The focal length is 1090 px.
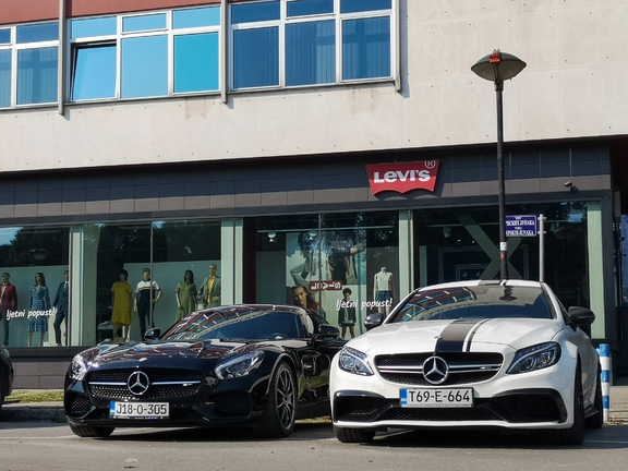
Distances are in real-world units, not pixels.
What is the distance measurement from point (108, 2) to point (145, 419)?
1539cm

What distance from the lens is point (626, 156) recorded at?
71.7ft

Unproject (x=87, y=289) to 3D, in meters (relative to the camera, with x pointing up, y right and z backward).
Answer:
(-1.15, -4.84, -23.37)

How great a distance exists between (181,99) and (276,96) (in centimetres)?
204

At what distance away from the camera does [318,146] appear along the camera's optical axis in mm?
21375

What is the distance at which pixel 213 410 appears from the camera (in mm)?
9599

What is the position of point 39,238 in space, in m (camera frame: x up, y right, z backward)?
(-0.06, -5.95, -23.69)

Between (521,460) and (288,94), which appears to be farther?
(288,94)

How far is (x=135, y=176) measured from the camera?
22867mm

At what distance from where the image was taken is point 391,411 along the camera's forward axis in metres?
8.55

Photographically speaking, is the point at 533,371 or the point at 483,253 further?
the point at 483,253

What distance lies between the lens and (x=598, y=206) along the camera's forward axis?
65.7 ft

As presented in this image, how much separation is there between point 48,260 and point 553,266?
10.8 m

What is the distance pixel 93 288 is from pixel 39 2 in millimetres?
6294

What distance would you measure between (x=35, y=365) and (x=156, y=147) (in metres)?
5.31

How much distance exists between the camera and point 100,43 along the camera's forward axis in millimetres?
23372

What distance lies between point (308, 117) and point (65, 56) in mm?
5682

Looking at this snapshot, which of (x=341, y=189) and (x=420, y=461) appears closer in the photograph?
(x=420, y=461)

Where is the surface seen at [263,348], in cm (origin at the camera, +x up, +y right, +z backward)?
(-105, -47, -1017)

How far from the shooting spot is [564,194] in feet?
66.1

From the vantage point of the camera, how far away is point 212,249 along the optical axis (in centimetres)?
2250
